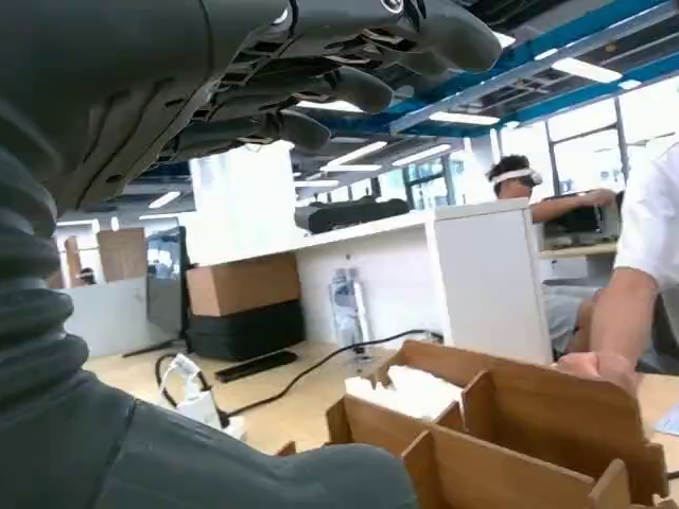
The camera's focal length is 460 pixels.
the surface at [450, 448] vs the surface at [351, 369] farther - the surface at [351, 369]
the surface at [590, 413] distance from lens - 0.233 metres
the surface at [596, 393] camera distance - 0.230 metres
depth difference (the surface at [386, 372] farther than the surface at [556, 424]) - 0.092 metres
